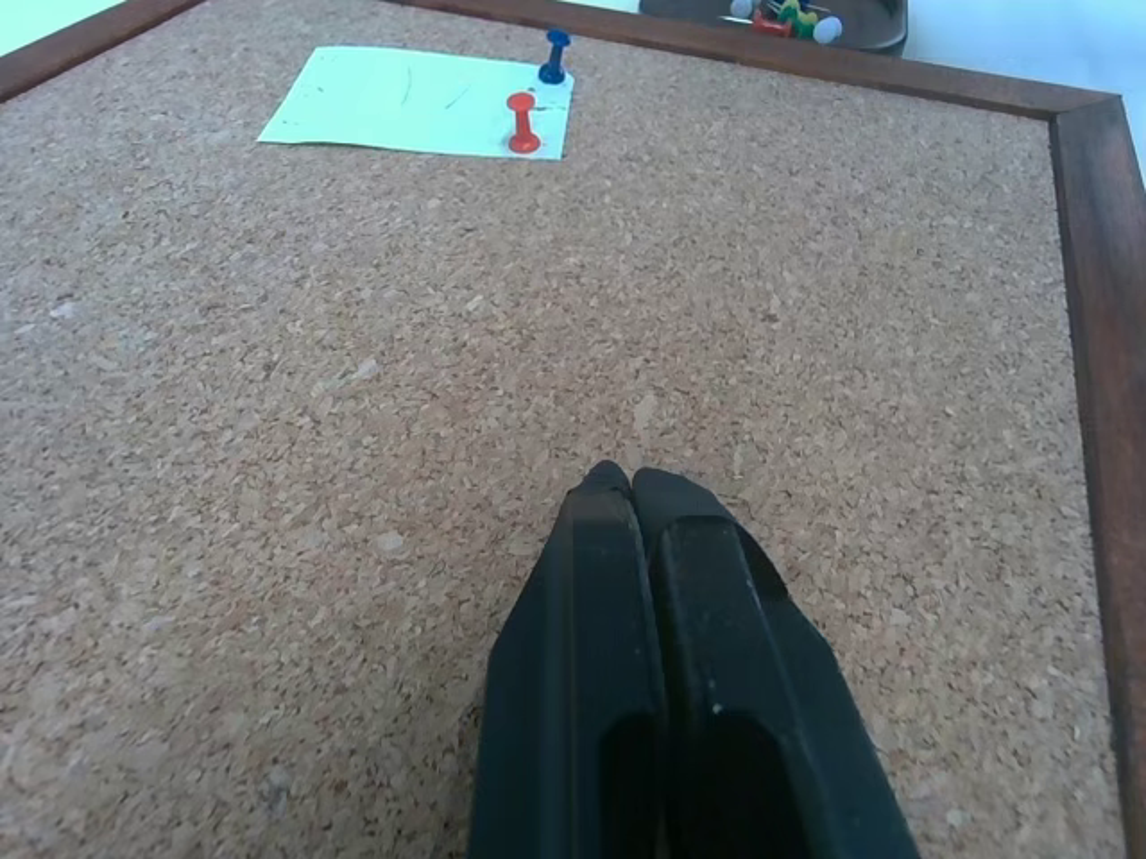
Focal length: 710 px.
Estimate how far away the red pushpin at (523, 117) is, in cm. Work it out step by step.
True size ≈ 1.4 cm
Endpoints: (522, 92), (525, 154)
Apparent size = sqrt((525 - 522)^2 + (154 - 92)^2) = 62 px
Distance from the camera = focal length * true size / apparent size = 710 * 1.4 / 62 = 16.0 cm
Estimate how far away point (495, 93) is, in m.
0.191
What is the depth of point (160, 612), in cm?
9.5
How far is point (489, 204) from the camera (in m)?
0.157
